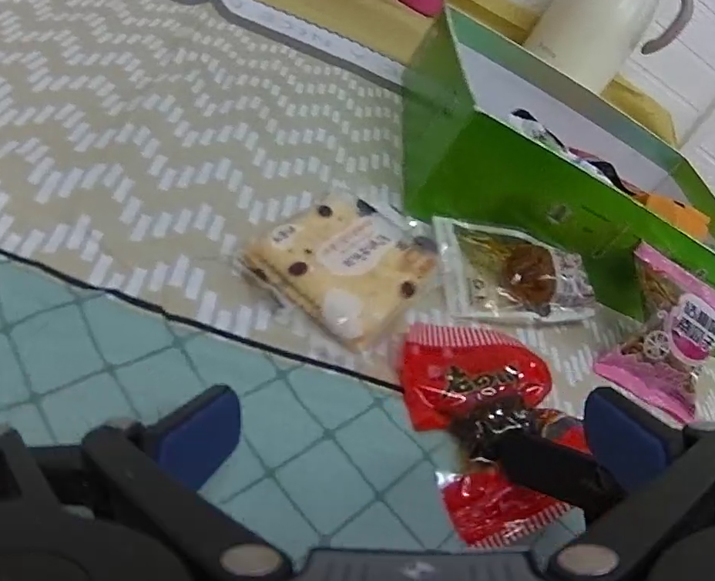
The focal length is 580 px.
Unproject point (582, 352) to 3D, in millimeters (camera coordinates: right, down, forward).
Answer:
(118, 34, 287)

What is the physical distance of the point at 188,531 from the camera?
68 millimetres

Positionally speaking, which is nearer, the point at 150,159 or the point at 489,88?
the point at 150,159

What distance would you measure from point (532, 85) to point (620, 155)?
0.375ft

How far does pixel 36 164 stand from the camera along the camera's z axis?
0.650ft

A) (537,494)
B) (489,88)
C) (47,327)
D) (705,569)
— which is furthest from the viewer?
(489,88)

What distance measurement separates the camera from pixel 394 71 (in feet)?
1.47

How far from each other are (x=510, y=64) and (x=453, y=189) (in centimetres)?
21.7

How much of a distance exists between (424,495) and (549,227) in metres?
0.17

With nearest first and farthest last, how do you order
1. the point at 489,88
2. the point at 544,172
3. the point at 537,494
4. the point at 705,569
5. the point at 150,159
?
the point at 705,569, the point at 537,494, the point at 150,159, the point at 544,172, the point at 489,88

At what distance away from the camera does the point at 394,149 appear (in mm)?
343

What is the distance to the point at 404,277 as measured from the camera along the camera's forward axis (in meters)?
0.23

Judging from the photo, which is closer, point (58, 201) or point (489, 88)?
point (58, 201)

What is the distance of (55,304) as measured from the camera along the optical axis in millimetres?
166

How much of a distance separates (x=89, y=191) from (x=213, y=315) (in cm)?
7.1

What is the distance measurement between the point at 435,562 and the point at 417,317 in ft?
0.62

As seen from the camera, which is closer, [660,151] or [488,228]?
[488,228]

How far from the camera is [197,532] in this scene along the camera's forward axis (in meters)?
0.07

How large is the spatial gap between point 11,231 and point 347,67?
0.30 metres

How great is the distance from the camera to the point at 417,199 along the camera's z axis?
29.2 centimetres

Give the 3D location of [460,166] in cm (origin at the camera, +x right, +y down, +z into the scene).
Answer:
(5.1, -6.1, 27.7)

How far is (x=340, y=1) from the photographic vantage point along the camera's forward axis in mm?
534

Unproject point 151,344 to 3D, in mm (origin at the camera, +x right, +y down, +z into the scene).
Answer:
(-66, 18, 175)
